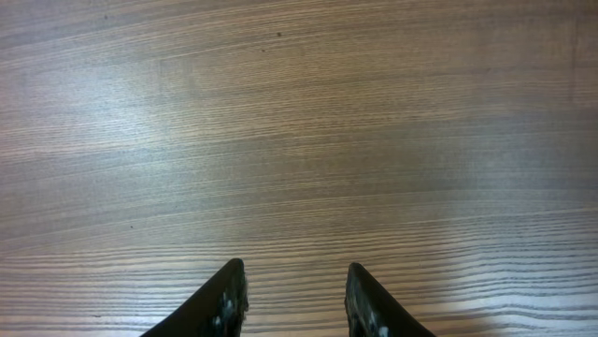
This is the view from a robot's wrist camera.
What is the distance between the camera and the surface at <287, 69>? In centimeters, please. about 35.3 centimeters
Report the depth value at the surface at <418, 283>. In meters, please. about 0.368 meters
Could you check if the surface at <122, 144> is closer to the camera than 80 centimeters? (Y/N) Y
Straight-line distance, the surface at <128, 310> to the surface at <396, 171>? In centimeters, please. about 37.4 centimeters
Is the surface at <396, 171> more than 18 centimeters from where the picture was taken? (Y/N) Y
